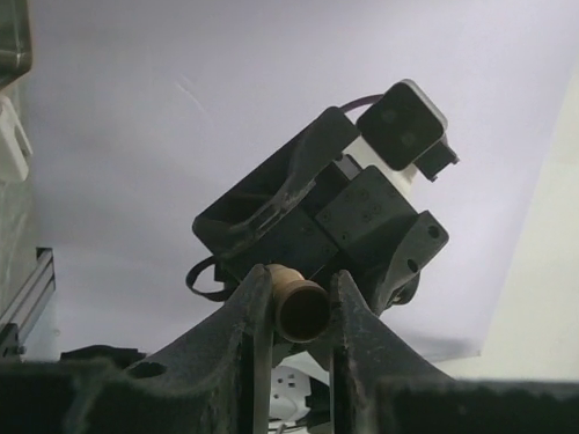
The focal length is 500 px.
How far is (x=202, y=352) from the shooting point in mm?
83

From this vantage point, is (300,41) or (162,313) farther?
(162,313)

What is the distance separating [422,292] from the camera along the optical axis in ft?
3.090

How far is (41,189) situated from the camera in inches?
29.43

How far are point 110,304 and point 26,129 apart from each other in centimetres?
30.0

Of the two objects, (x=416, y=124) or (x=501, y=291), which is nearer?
(x=416, y=124)

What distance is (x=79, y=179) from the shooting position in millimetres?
752

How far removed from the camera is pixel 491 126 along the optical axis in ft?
2.752

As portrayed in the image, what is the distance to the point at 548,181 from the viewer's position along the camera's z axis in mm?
944

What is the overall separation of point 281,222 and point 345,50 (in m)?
0.557

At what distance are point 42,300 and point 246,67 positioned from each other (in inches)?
17.45

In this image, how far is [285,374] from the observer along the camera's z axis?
570mm

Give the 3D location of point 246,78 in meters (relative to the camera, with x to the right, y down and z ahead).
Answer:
(-0.062, -0.204, 0.740)

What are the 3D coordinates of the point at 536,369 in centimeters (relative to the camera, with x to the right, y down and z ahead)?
(58.2, 36.0, 113.0)

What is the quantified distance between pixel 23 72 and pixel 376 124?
347mm

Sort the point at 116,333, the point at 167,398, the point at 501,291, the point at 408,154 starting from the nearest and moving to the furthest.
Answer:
the point at 167,398
the point at 408,154
the point at 116,333
the point at 501,291

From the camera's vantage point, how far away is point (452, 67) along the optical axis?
78.7 centimetres

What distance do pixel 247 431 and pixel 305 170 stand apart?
14.5 centimetres

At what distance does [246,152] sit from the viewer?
2.554 feet

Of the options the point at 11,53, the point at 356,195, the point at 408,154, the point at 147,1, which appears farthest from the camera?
the point at 147,1

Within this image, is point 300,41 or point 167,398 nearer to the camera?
point 167,398

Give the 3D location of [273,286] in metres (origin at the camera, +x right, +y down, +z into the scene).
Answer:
(-0.004, 0.020, 0.144)

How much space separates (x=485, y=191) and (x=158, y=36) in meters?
0.602
